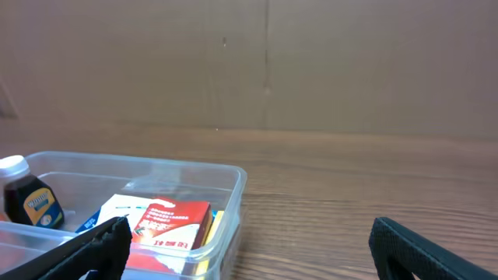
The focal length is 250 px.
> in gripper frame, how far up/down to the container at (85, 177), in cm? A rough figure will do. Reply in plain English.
Move the gripper 13 centimetres down.
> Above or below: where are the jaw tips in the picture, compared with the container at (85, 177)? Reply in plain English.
The jaw tips appear below the container at (85, 177) in the picture.
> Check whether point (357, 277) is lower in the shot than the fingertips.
Yes.
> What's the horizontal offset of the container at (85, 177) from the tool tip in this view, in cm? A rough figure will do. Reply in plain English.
Roughly 23 centimetres to the left.
